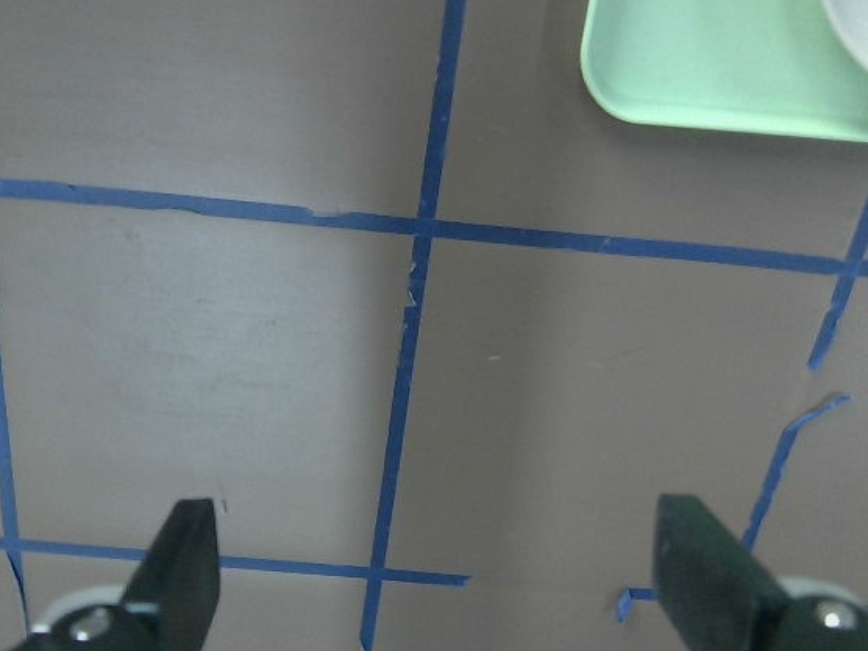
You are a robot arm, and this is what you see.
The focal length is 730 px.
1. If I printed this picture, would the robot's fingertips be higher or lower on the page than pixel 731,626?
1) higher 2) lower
1)
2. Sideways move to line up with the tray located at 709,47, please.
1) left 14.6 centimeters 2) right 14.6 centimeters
2)
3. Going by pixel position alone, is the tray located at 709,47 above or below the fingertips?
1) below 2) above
2)
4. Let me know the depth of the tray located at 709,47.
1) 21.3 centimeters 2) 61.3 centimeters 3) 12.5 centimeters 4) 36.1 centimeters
4)
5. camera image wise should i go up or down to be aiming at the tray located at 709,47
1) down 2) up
2)
